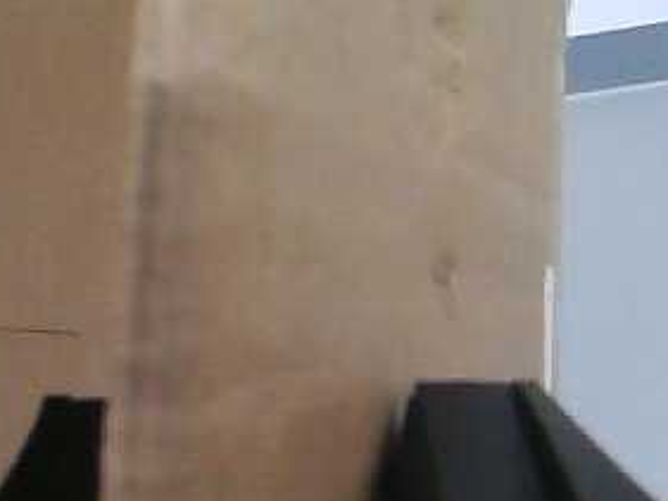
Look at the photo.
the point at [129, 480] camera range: 7.1 cm
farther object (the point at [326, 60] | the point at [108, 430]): the point at [326, 60]
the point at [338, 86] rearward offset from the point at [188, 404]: 2.5 cm
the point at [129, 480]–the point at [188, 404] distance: 0.6 cm
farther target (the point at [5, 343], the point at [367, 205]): the point at [5, 343]
